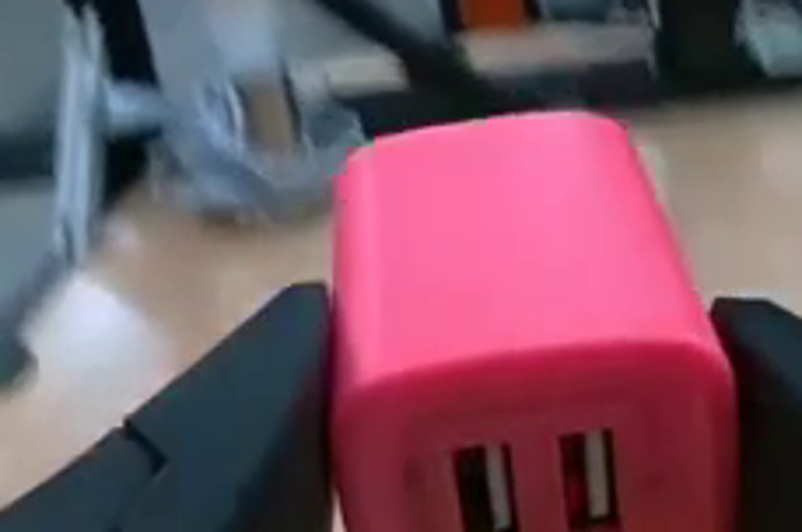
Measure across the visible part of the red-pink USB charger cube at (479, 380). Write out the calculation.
Physical size ~ 2.9 cm
Endpoints: (331, 395), (725, 356)
Apparent size = sqrt((725 - 331)**2 + (395 - 356)**2) = 396 px
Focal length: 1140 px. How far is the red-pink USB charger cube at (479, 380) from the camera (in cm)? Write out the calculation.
Depth = focal length * physical size / apparent size = 1140 * 2.9 / 396 = 8.3 cm
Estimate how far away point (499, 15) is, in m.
2.679
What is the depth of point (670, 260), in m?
0.094
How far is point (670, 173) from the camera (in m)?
0.593
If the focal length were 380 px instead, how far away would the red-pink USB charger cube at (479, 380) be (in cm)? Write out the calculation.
Depth = focal length * physical size / apparent size = 380 * 2.9 / 396 = 2.8 cm
